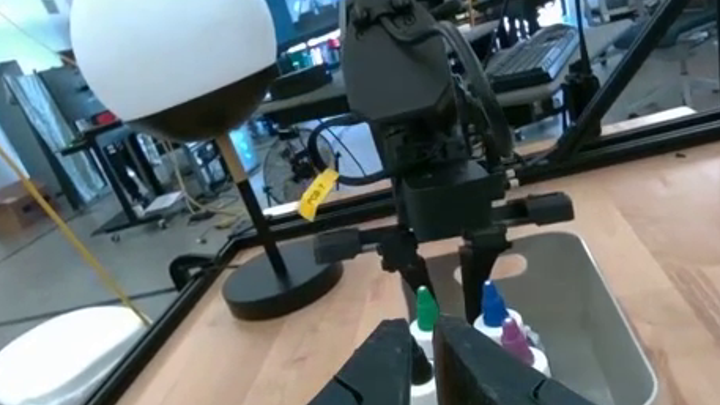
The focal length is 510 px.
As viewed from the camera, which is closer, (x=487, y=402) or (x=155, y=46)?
(x=487, y=402)

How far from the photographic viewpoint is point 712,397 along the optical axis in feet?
1.030

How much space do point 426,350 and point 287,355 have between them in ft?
0.840

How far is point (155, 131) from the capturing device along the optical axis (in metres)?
0.543

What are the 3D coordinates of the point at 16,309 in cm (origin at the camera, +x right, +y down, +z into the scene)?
(-235.1, 73.5, 345.3)

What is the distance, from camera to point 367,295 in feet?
1.888

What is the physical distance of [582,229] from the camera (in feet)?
1.862

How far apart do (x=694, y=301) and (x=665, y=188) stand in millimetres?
233

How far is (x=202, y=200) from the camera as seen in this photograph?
4627 millimetres

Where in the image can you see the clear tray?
(601, 322)

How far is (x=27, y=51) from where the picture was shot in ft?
16.062

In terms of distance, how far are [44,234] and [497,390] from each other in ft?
19.936

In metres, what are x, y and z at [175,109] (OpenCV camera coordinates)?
(-0.181, -0.090, 0.510)

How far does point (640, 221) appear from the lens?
544 mm

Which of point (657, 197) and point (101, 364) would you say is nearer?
point (657, 197)

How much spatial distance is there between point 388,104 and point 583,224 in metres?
0.384

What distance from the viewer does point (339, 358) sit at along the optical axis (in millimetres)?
477
